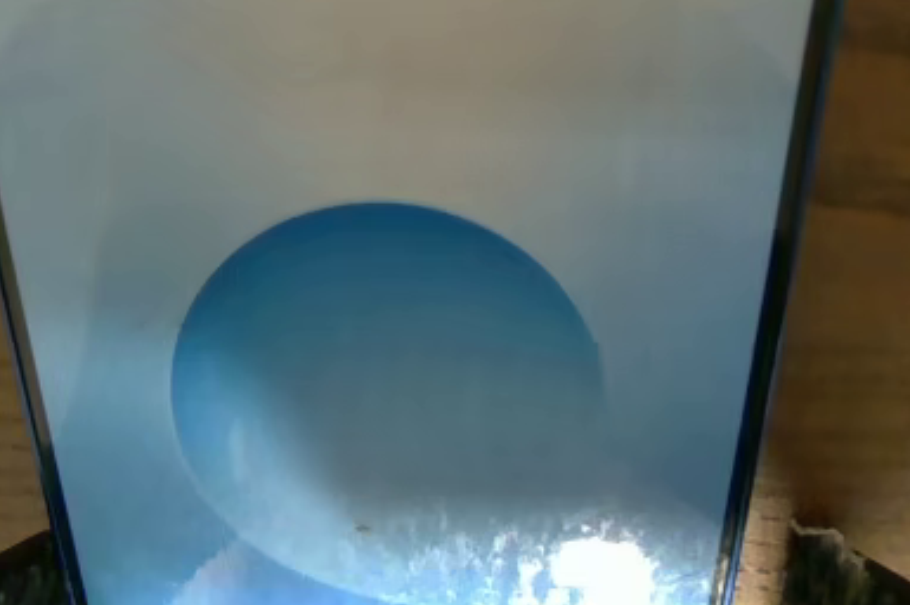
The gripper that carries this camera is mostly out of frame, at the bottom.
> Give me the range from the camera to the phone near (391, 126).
69 mm
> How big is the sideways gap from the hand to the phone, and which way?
left: 5 mm
